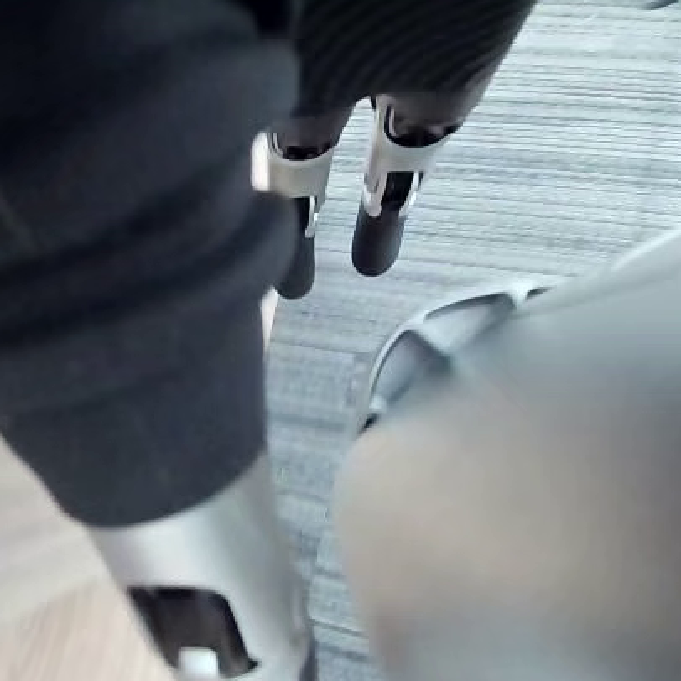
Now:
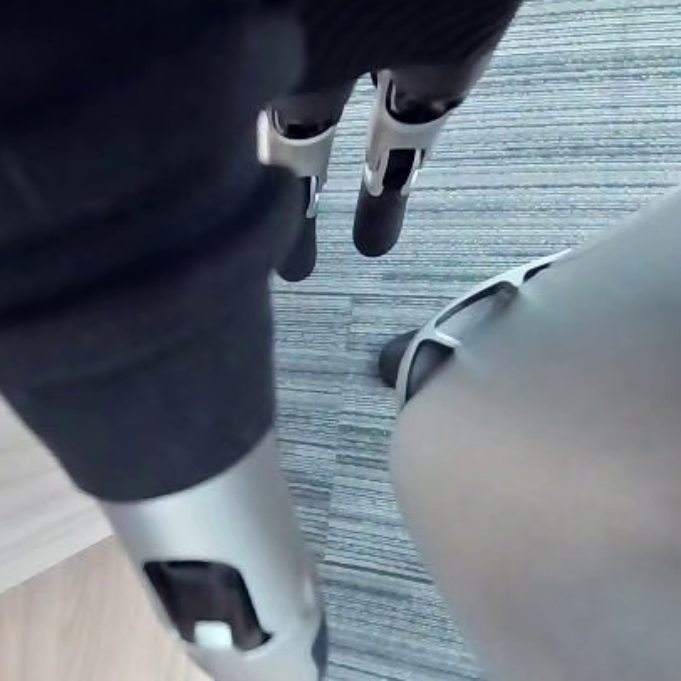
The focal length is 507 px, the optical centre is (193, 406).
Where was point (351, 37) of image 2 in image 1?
on the gripper
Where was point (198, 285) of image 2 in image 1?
on the gripper
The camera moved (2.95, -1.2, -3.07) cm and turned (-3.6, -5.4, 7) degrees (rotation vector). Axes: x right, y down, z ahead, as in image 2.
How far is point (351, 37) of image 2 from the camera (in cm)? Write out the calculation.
In image 1: it moves with the camera, so can't triangulate
Depth ≈ 7.1 cm
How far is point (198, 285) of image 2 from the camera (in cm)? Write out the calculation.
In image 1: it moves with the camera, so can't triangulate
Depth ≈ 5.1 cm
